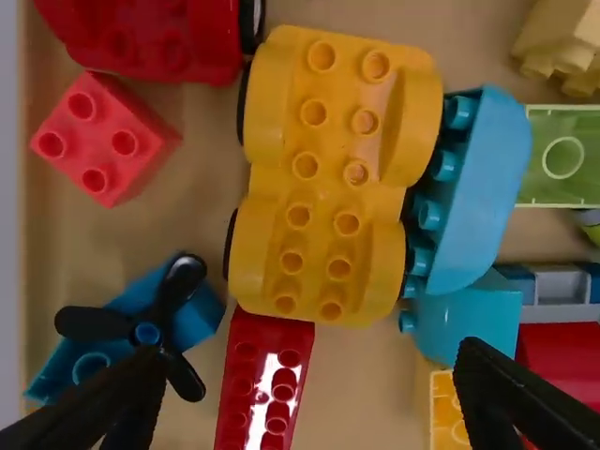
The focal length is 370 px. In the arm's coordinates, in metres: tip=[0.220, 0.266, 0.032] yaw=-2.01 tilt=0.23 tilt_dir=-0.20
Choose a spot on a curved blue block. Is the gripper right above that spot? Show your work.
Curved blue block: pixel (483, 192)
Going straight down, the gripper lands at: (315, 307)
Error right in the picture ≈ 0.052 m
Error up in the picture ≈ 0.040 m
Picture right, in the arm's axes = (cos(yaw), sin(yaw)) = (cos(-2.01), sin(-2.01)) = (-0.425, -0.905)
Picture up, in the arm's axes = (-sin(yaw), cos(yaw)) = (0.905, -0.425)
Move = error right × picture right + error up × picture up = 0.052 × (-0.425, -0.905) + 0.040 × (0.905, -0.425) = (0.014, -0.064) m
Goal = tip + move = (0.220, 0.266) + (0.014, -0.064) = (0.234, 0.202) m
Length of the move = √(0.014² + (-0.064)²) = 0.066 m
Lined up (within 0.02 m)? 0.066 ≥ 0.02, so no
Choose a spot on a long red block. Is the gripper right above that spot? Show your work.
Long red block: pixel (263, 384)
Going straight down, the gripper lands at: (315, 307)
Error right in the picture ≈ -0.021 m
Error up in the picture ≈ -0.038 m
Picture right, in the arm's axes = (cos(yaw), sin(yaw)) = (cos(-2.01), sin(-2.01)) = (-0.425, -0.905)
Picture up, in the arm's axes = (-sin(yaw), cos(yaw)) = (0.905, -0.425)
Move = error right × picture right + error up × picture up = -0.021 × (-0.425, -0.905) + (-0.038) × (0.905, -0.425) = (-0.025, 0.035) m
Goal = tip + move = (0.220, 0.266) + (-0.025, 0.035) = (0.195, 0.301) m
Length of the move = √((-0.025)² + 0.035²) = 0.043 m
Lined up (within 0.02 m)? 0.043 ≥ 0.02, so no
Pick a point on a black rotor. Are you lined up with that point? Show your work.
Black rotor: pixel (171, 300)
Going straight down, the gripper lands at: (315, 307)
Error right in the picture ≈ -0.054 m
Error up in the picture ≈ -0.001 m
Picture right, in the arm's axes = (cos(yaw), sin(yaw)) = (cos(-2.01), sin(-2.01)) = (-0.425, -0.905)
Picture up, in the arm's axes = (-sin(yaw), cos(yaw)) = (0.905, -0.425)
Move = error right × picture right + error up × picture up = -0.054 × (-0.425, -0.905) + (-0.001) × (0.905, -0.425) = (0.022, 0.049) m
Goal = tip + move = (0.220, 0.266) + (0.022, 0.049) = (0.242, 0.315) m
Length of the move = √(0.022² + 0.049²) = 0.054 m
Lined up (within 0.02 m)? 0.054 ≥ 0.02, so no
